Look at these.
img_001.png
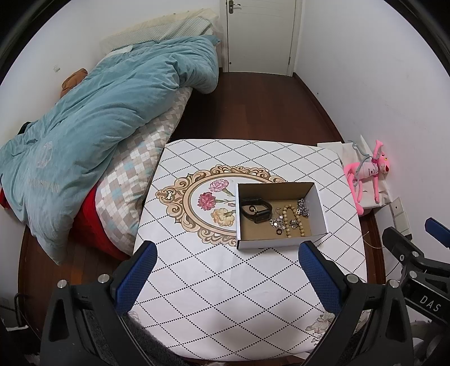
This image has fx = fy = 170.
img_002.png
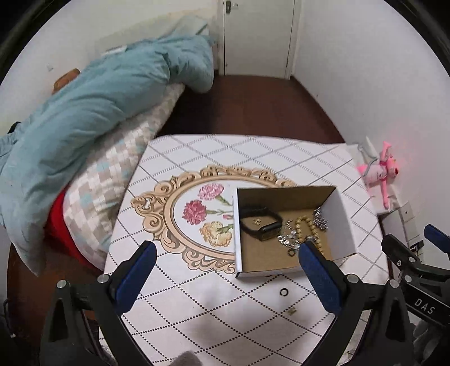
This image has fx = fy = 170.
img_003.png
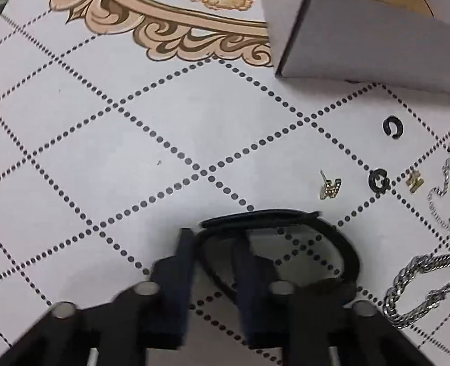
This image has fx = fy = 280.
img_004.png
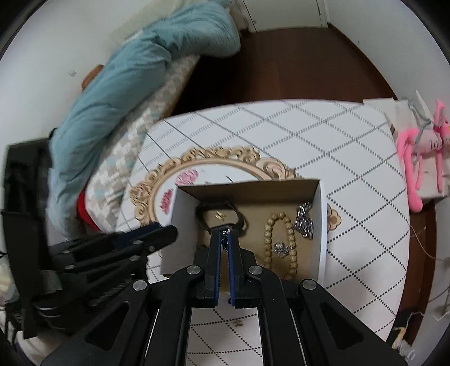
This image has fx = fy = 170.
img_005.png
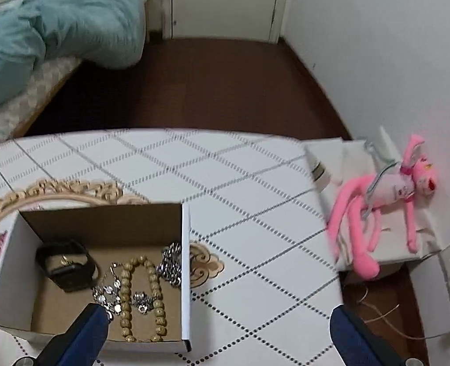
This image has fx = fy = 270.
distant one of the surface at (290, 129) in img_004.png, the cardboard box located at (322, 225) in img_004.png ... The surface at (290, 129) in img_004.png
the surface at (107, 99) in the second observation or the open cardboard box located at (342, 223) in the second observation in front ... The open cardboard box located at (342, 223) in the second observation
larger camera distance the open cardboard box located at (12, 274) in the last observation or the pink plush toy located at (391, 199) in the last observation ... The pink plush toy
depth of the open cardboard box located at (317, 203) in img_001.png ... 32.9 cm
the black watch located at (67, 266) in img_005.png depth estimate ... 21.7 cm
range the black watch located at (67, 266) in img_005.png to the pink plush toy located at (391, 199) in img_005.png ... 74.1 cm
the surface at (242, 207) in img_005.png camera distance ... 32.7 cm
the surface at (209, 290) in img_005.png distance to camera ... 25.4 cm
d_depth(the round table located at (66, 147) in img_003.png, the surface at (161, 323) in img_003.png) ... 6.3 cm
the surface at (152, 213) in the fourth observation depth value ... 31.6 cm
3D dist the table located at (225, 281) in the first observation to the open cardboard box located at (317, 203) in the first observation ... 25.1 cm
